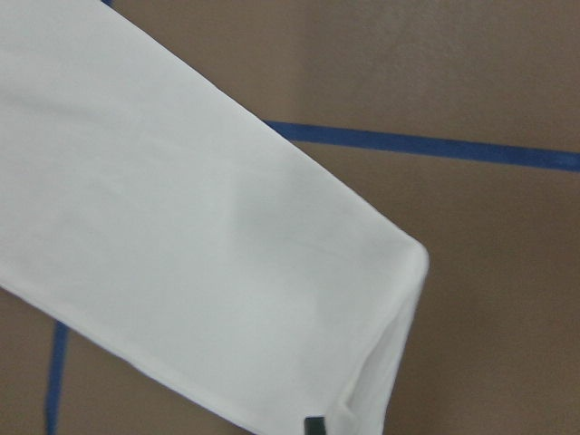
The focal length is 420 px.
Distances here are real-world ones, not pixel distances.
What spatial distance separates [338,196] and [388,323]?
7.7cm

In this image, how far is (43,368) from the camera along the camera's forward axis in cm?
27.2

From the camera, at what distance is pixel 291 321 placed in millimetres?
246

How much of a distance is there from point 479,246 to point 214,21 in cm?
20.6

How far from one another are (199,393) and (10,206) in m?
0.177

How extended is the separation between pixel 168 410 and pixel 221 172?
0.150 metres

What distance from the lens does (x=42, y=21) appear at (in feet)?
0.906

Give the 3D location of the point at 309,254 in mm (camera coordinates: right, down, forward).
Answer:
(11, 22, 245)

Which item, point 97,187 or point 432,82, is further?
point 97,187

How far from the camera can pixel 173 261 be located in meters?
0.259

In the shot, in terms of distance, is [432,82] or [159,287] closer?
[432,82]

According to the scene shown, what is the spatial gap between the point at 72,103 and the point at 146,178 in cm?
7.1

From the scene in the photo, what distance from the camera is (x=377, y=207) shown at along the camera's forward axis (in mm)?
240

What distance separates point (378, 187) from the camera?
24.0cm

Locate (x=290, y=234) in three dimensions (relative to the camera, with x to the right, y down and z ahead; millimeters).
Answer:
(0, 11, 248)

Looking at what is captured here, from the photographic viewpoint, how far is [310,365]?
9.59 inches

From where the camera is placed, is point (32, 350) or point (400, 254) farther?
point (32, 350)

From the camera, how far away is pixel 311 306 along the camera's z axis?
0.800ft

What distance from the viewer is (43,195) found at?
274 millimetres

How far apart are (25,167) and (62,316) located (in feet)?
0.335

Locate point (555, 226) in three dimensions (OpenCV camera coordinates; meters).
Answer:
(0.142, 0.005, 0.224)
